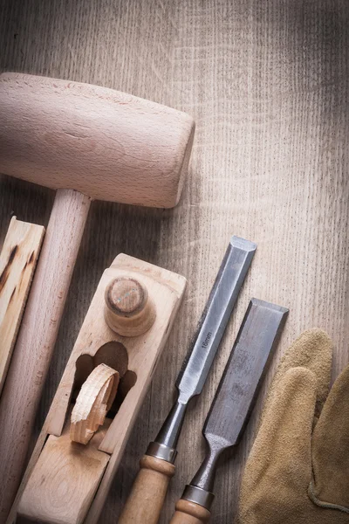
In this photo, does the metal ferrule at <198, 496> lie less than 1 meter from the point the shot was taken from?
yes
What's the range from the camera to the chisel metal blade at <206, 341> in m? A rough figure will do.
0.69
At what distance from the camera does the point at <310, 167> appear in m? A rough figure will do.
0.71
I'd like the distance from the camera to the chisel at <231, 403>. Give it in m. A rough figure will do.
0.68
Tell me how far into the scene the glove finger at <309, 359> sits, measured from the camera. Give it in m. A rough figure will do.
0.68
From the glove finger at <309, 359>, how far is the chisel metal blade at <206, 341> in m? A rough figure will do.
0.07
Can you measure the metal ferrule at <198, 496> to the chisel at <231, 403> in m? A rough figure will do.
0.06
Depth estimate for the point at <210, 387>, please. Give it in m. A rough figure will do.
0.70
